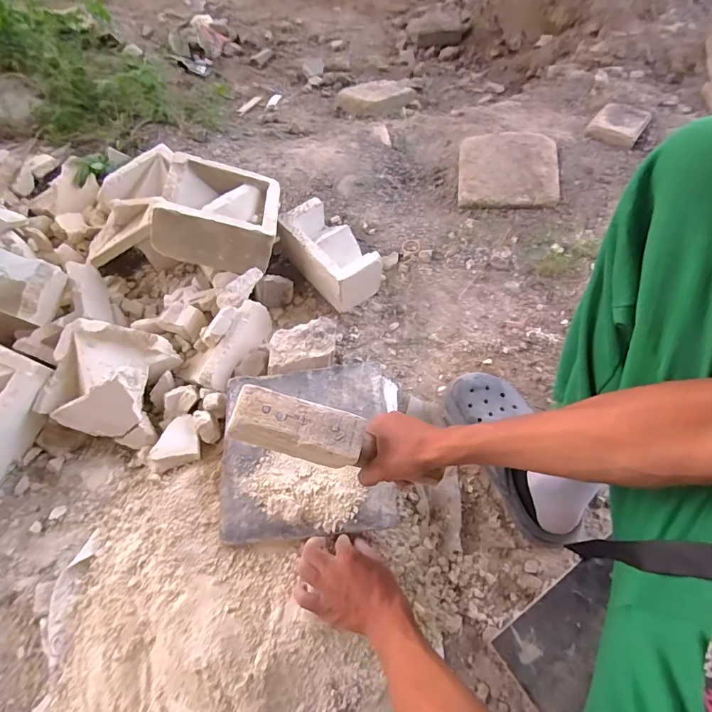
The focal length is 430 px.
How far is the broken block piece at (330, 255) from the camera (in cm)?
82.6
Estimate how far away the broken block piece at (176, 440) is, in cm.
67.5
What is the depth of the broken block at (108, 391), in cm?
69.8
